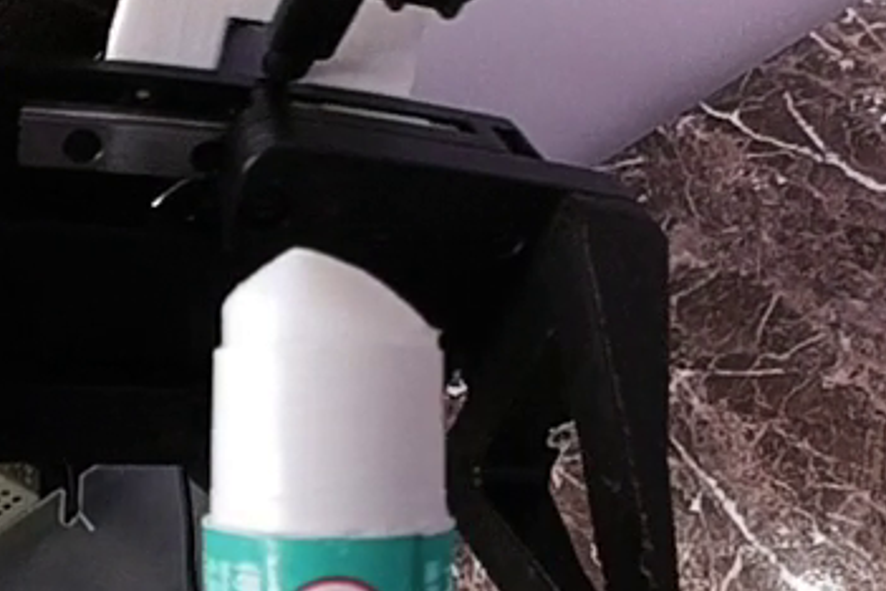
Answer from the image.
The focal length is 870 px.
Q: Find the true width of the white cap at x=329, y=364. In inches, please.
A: 0.8 in
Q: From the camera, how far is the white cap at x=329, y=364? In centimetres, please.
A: 7.2 cm
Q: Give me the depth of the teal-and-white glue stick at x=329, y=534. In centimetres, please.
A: 7.0 cm
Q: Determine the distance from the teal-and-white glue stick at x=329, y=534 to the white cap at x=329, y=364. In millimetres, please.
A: 14 mm
